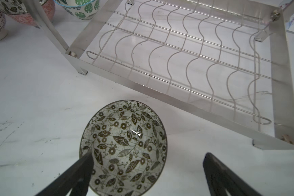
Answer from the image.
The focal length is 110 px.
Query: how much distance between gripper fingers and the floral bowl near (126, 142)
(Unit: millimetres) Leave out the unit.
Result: 114
